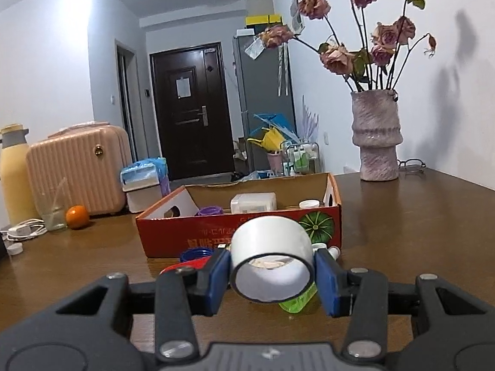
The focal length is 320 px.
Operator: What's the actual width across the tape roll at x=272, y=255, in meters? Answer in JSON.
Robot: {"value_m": 0.034}
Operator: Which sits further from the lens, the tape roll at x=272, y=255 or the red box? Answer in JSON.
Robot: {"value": "red box"}
